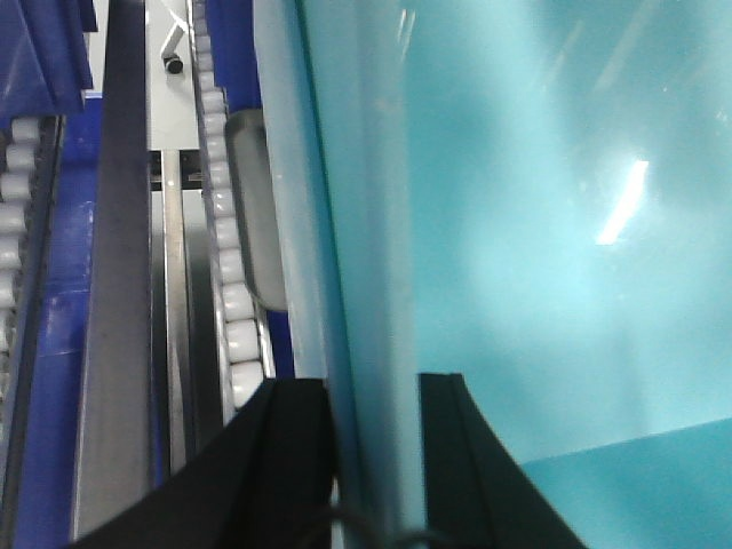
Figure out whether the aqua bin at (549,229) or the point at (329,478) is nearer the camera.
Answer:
the point at (329,478)
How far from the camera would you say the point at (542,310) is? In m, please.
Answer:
about 0.217 m
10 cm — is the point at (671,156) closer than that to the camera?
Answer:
no
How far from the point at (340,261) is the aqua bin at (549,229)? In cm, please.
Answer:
about 14.6 cm
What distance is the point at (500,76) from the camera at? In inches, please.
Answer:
about 8.8 in
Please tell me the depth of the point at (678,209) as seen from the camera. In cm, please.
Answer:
about 22.4 cm
